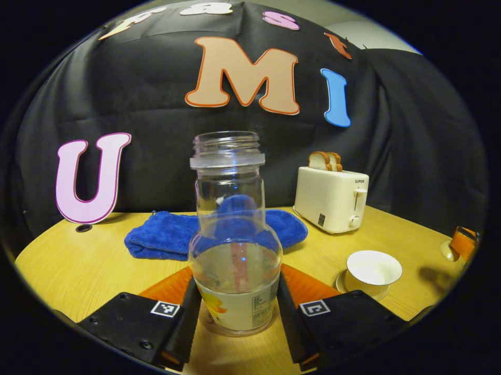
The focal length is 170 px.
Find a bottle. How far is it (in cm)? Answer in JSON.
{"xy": [235, 245], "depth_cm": 8.3}
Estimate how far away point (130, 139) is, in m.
0.369
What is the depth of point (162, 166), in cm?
42.3
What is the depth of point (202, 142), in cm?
7.9
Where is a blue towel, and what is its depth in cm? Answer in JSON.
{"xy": [167, 239], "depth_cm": 26.1}
